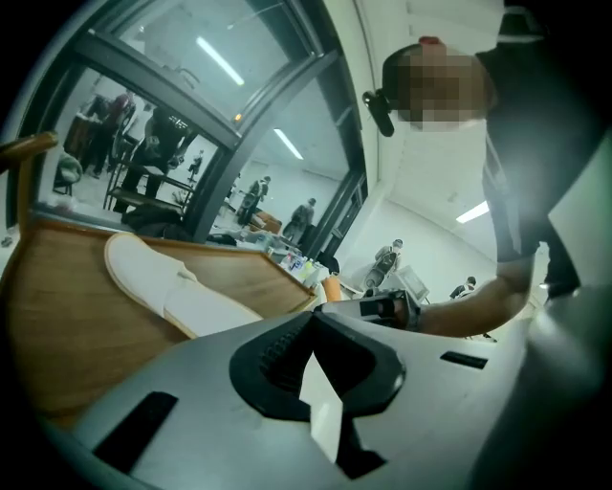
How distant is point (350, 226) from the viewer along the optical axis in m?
2.962

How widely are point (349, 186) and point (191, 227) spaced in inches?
82.31

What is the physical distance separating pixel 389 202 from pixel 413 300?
404.4 cm

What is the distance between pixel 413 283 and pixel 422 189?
3452mm

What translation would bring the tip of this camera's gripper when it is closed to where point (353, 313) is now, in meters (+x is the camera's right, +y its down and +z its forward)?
(0.052, 0.041, 0.069)

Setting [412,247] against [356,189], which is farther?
[412,247]

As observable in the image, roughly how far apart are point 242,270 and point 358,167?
2.261 metres

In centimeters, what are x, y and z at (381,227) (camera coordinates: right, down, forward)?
(186.9, -41.4, 350.2)

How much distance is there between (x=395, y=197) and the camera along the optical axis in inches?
135.16

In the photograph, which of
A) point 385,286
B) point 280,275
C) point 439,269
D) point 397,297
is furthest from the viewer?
point 439,269

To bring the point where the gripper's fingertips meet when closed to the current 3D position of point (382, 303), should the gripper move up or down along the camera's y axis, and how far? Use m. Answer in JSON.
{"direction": "down", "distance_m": 0.035}

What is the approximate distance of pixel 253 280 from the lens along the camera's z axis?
0.368 m

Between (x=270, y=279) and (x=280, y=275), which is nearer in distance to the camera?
(x=270, y=279)

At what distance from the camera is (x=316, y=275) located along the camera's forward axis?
1.415 meters

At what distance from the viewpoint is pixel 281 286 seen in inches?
16.88

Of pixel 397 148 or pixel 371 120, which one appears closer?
pixel 371 120

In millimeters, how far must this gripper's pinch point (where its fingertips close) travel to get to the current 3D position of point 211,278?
265

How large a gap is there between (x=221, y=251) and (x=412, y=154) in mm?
2983

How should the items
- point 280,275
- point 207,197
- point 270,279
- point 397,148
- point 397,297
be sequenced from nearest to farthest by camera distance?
point 397,297 < point 270,279 < point 280,275 < point 207,197 < point 397,148

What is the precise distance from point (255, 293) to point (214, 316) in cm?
14.9

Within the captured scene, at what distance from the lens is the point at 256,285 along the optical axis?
1.165ft

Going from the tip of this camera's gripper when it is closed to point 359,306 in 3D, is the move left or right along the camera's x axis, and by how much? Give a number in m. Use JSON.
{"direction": "right", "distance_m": 0.061}

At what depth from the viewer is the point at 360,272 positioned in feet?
11.462

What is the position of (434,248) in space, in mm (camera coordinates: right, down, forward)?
(3165, 129, 2963)

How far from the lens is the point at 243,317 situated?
209mm

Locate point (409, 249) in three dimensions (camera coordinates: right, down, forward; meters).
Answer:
(2.529, 0.152, 3.195)

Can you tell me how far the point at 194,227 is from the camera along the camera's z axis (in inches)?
24.19
